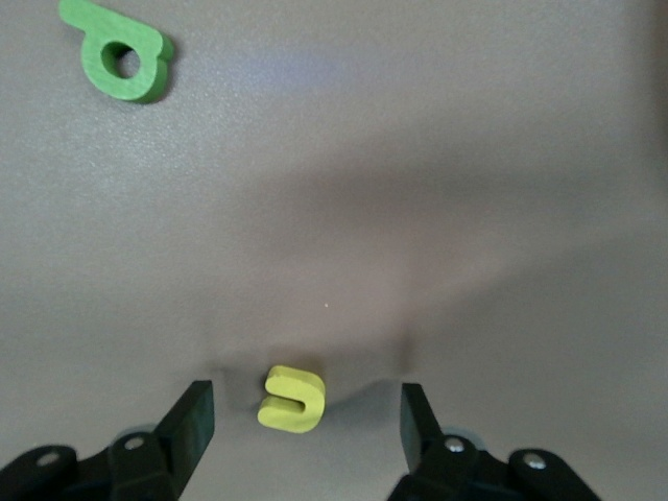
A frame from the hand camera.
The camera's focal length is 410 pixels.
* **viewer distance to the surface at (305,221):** 14.5 cm
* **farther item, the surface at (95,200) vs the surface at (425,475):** The surface at (95,200)
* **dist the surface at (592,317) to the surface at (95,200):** 18.9 cm
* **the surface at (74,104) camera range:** 13.7 cm
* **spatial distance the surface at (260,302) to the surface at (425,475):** 8.3 cm
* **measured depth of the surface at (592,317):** 15.2 cm
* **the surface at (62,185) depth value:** 14.3 cm
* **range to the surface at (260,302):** 15.3 cm
